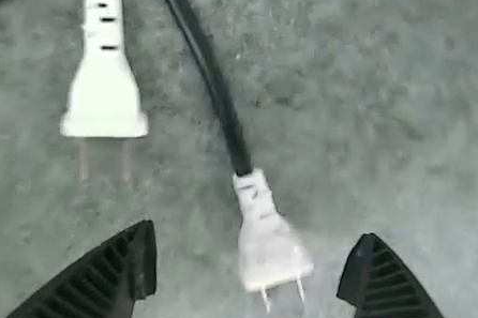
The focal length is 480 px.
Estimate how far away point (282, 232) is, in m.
0.159
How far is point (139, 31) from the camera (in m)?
0.143
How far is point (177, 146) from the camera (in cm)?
15.6
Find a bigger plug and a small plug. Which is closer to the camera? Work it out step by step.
Bigger plug: at (103, 80), depth ≈ 13.6 cm
Small plug: at (269, 244), depth ≈ 15.8 cm
Comparison: 13.6 < 15.8
Answer: bigger plug
